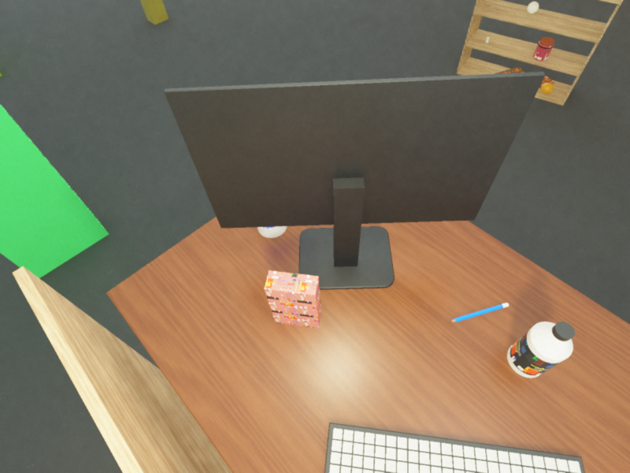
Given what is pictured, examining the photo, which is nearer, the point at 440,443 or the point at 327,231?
the point at 440,443

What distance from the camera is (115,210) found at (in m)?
1.943

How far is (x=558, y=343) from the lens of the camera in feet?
2.089

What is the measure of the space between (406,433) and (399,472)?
6.4 centimetres

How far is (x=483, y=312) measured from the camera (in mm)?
812

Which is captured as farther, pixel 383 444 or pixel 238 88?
pixel 383 444

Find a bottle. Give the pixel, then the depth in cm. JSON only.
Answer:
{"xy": [541, 348], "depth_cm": 65.4}

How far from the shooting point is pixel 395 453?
26.07 inches

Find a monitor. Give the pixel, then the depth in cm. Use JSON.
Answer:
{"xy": [348, 149], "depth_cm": 62.9}

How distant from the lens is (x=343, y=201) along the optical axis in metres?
0.697

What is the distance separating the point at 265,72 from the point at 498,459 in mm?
2544

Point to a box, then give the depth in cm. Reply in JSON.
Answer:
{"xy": [294, 298], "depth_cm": 71.1}

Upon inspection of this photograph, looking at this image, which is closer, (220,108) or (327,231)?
(220,108)

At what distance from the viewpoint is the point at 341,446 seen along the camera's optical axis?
67.5cm

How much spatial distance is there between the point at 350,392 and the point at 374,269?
0.277m

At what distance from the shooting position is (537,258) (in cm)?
167.0

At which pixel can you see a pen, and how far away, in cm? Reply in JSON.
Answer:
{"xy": [479, 312], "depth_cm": 81.2}

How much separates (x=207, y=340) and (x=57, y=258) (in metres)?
1.324

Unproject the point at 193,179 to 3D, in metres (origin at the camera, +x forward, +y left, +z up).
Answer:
(2.046, 0.654, 0.307)

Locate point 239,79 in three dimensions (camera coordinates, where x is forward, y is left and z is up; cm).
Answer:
(256.4, 51.2, 105.9)

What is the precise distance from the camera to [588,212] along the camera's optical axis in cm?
180.1
